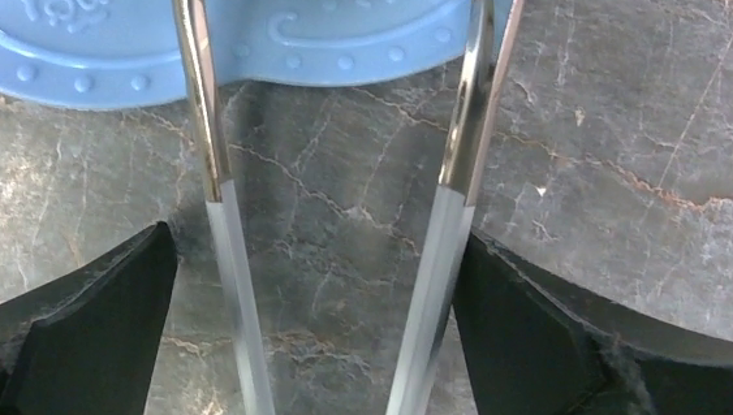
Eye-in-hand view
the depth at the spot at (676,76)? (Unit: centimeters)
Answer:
17.3 cm or so.
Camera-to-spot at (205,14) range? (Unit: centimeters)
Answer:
12.9 cm.
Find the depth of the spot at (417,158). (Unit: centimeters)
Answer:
The depth is 16.1 cm.
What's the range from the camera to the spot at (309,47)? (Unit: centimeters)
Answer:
It's roughly 13.5 cm from the lens.
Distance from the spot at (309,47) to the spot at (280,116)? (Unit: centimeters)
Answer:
Straight line: 2.4 cm.
